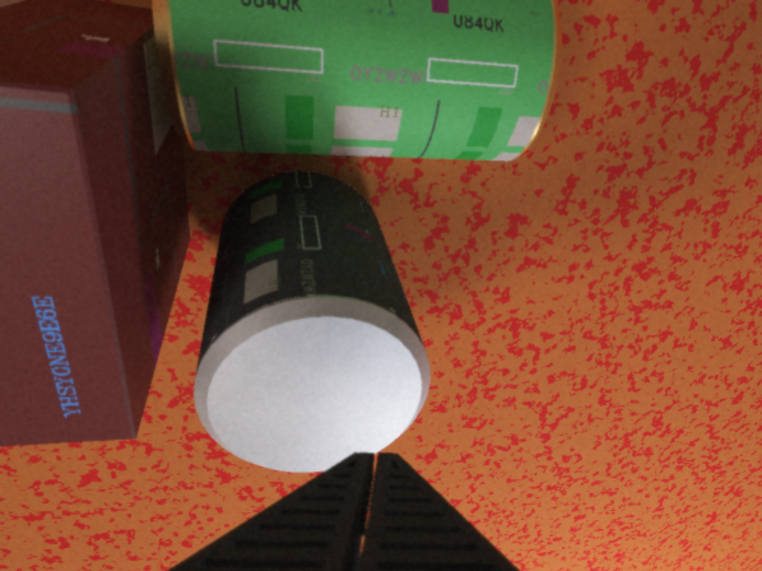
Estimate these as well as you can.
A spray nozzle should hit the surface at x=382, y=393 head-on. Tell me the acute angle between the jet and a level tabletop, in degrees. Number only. 90
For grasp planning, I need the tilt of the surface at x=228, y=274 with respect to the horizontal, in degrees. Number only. 90
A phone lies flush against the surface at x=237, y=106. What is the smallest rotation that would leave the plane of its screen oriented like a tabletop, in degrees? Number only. 20
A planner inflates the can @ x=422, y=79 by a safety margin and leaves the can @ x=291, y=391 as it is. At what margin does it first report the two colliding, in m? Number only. 0.02
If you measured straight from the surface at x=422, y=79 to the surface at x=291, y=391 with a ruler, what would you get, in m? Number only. 0.10
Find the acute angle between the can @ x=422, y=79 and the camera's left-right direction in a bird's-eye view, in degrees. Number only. 4
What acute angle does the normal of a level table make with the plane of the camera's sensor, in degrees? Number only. 57
